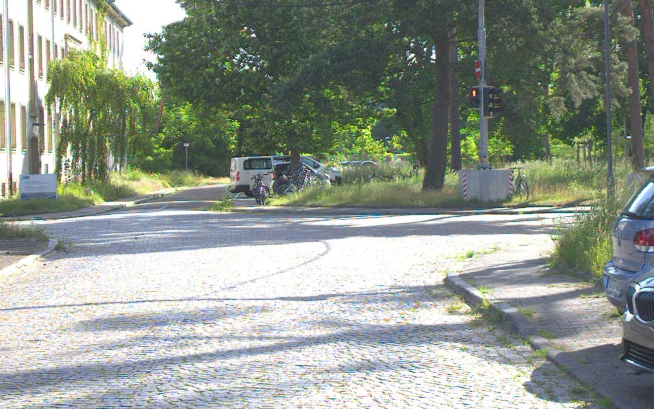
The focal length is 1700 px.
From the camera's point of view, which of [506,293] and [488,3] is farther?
[488,3]

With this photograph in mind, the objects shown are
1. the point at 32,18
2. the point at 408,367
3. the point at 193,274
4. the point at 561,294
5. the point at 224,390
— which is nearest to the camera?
the point at 224,390

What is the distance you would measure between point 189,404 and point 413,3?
44025mm

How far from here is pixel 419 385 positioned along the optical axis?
11455 mm

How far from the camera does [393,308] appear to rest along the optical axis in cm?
1730

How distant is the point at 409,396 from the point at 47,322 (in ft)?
20.4

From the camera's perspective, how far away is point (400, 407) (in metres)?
10.4

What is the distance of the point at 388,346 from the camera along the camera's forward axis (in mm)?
13780

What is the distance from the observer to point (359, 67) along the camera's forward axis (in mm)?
53467

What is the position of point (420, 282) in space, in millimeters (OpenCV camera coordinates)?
(1151, 960, 21193)

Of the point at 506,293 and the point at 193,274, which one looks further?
the point at 193,274

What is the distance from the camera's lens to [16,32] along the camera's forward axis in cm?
6906

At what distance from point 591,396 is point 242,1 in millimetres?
56708

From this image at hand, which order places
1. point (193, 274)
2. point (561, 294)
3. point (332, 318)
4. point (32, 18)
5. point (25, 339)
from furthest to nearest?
point (32, 18) > point (193, 274) > point (561, 294) > point (332, 318) > point (25, 339)

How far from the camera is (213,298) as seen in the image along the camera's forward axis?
18504 millimetres

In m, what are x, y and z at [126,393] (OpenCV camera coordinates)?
(-1.31, 1.23, 11.16)

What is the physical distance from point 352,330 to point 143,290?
219 inches

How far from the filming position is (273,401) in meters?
10.6

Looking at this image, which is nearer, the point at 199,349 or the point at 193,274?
the point at 199,349

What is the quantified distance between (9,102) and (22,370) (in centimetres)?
5525

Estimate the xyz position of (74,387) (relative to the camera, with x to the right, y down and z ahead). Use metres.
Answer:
(-1.70, 1.22, 11.43)

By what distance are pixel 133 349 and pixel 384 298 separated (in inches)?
214

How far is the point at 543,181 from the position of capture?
185 ft
